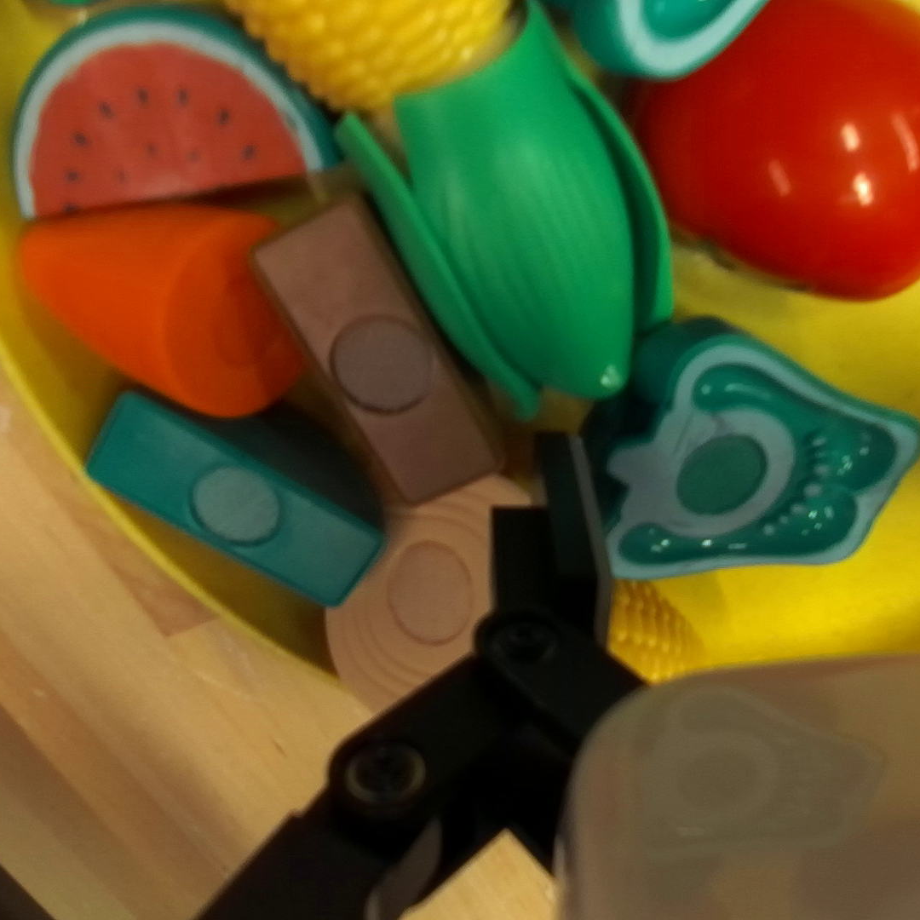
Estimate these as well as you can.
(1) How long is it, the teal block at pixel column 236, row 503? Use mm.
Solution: 51 mm
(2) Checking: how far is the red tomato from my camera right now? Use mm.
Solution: 129 mm
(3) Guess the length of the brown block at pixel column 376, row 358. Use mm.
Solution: 49 mm
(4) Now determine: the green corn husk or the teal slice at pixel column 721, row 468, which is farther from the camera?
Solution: the teal slice
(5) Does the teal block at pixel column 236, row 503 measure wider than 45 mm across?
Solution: no
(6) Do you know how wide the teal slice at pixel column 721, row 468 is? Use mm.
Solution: 56 mm
